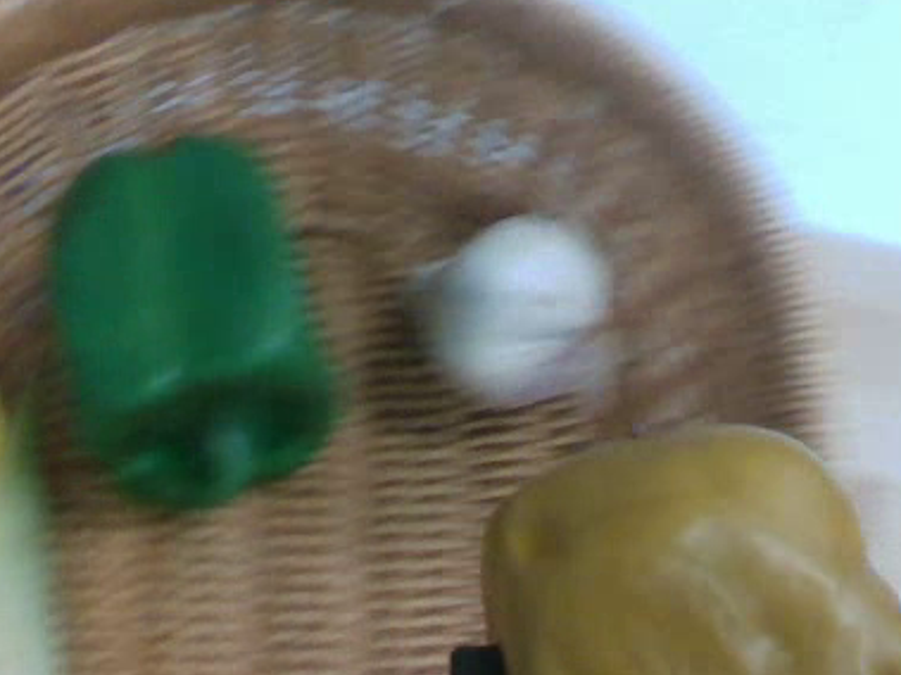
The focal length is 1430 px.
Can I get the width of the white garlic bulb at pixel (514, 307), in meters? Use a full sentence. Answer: Measured across, the white garlic bulb at pixel (514, 307) comes to 0.051 m.
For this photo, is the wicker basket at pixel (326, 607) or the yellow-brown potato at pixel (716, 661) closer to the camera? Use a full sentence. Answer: Between the yellow-brown potato at pixel (716, 661) and the wicker basket at pixel (326, 607), the nearer to the camera turns out to be the yellow-brown potato.
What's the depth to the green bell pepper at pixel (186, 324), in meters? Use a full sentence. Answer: In this image, the depth of the green bell pepper at pixel (186, 324) is roughly 0.337 m.
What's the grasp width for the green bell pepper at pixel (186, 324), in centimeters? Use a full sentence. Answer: The width across the green bell pepper at pixel (186, 324) works out to 6.2 cm.
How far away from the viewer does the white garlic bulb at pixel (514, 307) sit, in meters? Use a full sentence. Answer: The distance between the lens and the white garlic bulb at pixel (514, 307) is 0.357 m.
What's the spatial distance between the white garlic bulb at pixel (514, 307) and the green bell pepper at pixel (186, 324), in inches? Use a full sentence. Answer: Going straight from the white garlic bulb at pixel (514, 307) to the green bell pepper at pixel (186, 324) covers 3.2 in.
